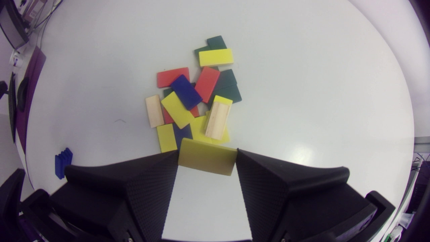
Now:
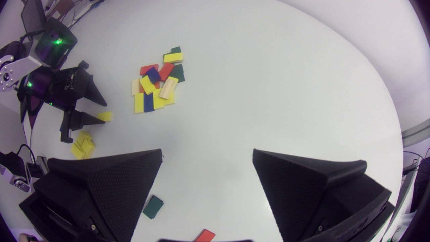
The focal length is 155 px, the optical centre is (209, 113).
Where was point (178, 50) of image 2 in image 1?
[221, 43]
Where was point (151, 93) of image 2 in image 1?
[186, 126]
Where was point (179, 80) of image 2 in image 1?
[233, 102]
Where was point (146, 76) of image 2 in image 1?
[172, 94]
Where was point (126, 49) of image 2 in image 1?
[124, 38]
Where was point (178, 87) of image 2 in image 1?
[232, 112]
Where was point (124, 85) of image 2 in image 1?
[133, 106]
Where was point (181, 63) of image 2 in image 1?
[230, 67]
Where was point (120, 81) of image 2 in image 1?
[124, 99]
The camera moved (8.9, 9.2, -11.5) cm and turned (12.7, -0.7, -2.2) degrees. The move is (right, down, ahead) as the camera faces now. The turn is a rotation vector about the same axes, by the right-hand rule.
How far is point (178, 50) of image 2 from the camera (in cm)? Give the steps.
Match in image 1: (221, 43)
Lens distortion: too large to triangulate
Depth by eye: about 32.2 cm
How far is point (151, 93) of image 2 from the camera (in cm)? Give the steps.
Match in image 1: (186, 126)
Lens distortion: small
With the camera's turn undone = (186, 126) rotated by (-12.7, 0.7, 2.2) degrees = (186, 161)
Parallax in y = 161 - 93 = 68 px
Pixels from centre = 161 - 113 = 48 px
Depth = (focal length * move down - pixels from centre * move ahead) / parallax = (155 * 9.2 - 48 * (-11.5)) / 68 = (1426 - (-552)) / 68 = 1978 / 68 = 29.1 cm
